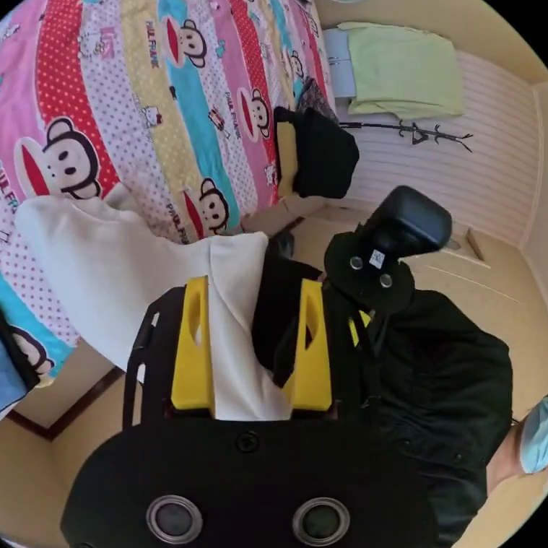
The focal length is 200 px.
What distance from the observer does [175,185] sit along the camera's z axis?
0.43 metres

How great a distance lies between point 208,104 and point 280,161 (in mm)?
357

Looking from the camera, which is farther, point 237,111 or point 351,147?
point 351,147

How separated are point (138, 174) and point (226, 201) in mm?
278

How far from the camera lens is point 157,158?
0.37 m

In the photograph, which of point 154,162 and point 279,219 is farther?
point 279,219

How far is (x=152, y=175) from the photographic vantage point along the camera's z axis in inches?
14.59

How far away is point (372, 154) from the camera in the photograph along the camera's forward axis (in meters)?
1.99

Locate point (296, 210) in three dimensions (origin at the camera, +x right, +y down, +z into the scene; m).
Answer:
(0.240, -0.668, 2.075)

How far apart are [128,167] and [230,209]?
0.33 m

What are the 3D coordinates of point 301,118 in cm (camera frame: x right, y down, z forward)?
(11.4, -58.6, 63.8)

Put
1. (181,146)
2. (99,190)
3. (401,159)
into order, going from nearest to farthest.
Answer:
1. (99,190)
2. (181,146)
3. (401,159)

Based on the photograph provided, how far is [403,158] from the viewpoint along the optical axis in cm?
179.3

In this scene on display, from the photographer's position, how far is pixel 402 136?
5.347ft

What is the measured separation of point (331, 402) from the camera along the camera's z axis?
0.06 m

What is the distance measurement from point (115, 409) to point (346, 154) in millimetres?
1695

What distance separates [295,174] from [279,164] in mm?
72

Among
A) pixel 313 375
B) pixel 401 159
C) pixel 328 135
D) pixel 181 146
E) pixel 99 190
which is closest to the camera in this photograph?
pixel 313 375

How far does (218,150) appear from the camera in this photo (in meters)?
0.50

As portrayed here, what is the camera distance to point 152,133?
0.33 meters

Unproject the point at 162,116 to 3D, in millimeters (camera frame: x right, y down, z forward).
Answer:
(-243, -363, 335)

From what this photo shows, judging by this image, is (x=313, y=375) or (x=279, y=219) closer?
(x=313, y=375)

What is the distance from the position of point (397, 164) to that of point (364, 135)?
0.48 meters
